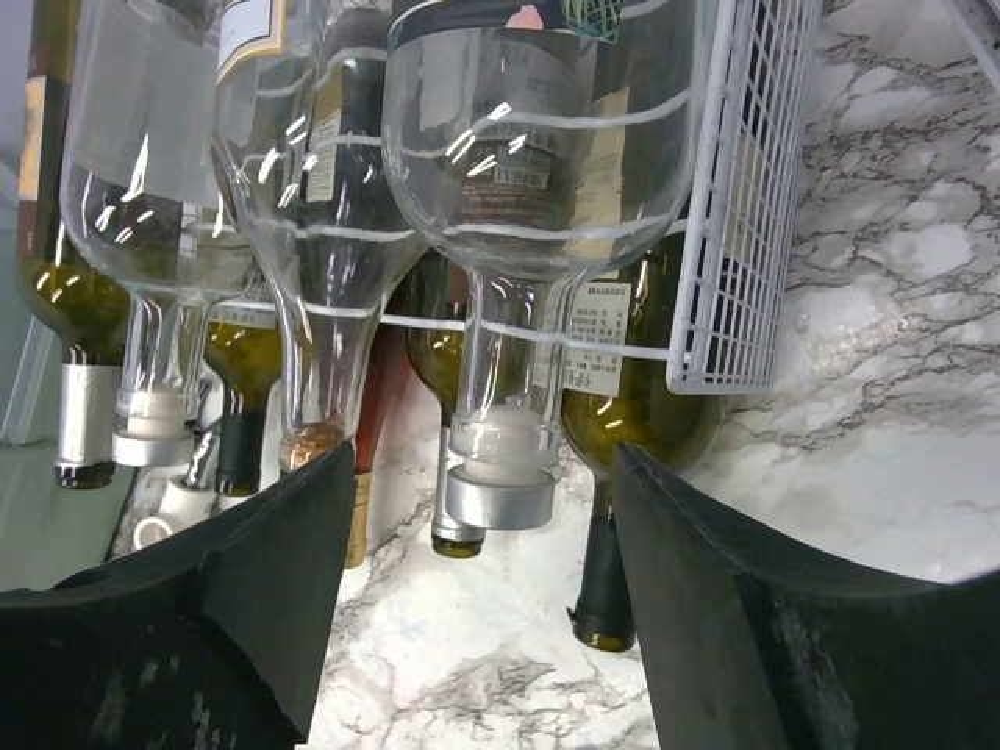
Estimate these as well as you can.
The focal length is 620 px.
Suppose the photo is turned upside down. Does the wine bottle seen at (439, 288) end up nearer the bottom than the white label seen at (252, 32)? no
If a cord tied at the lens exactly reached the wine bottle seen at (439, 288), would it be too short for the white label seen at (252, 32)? no
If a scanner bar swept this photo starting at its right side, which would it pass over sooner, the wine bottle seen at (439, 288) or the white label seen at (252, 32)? the wine bottle
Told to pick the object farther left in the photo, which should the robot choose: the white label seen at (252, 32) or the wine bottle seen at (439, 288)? the white label
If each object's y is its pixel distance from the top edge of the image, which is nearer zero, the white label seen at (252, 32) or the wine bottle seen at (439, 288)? the white label
